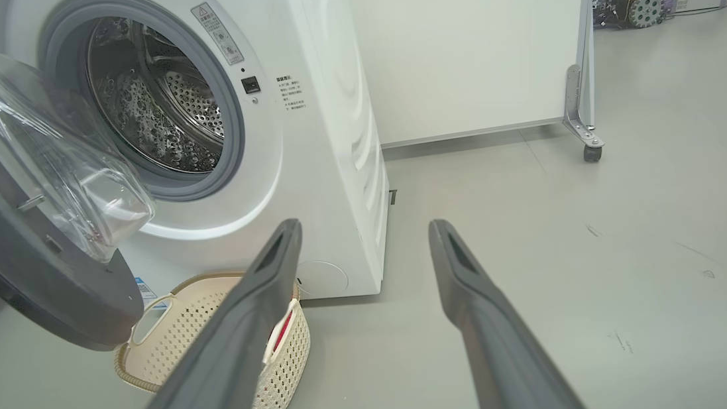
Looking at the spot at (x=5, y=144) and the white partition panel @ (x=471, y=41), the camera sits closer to the spot at (x=5, y=144).
